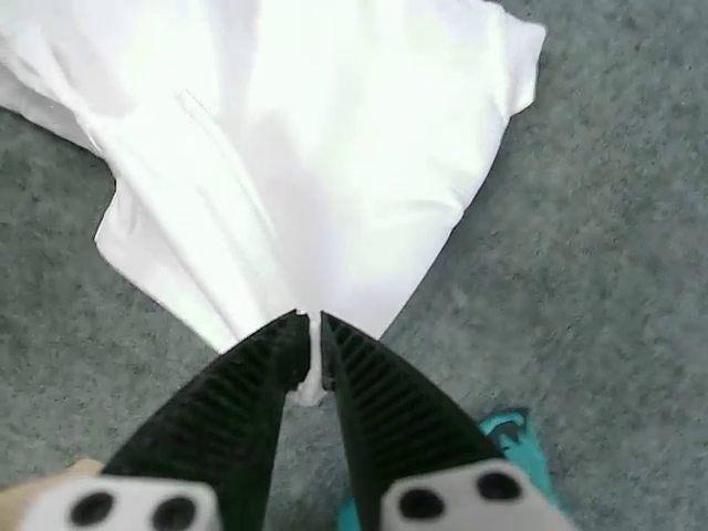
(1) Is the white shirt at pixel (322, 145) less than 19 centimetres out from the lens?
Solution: nope
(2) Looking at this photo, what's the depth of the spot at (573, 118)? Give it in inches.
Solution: approx. 10.4 inches
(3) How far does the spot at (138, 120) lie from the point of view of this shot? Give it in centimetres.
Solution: approx. 21.8 centimetres
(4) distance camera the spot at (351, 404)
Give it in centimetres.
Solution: approx. 10.1 centimetres
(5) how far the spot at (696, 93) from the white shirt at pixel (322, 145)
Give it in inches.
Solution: approx. 8.3 inches
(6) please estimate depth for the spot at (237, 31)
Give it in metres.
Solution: approx. 0.232 metres
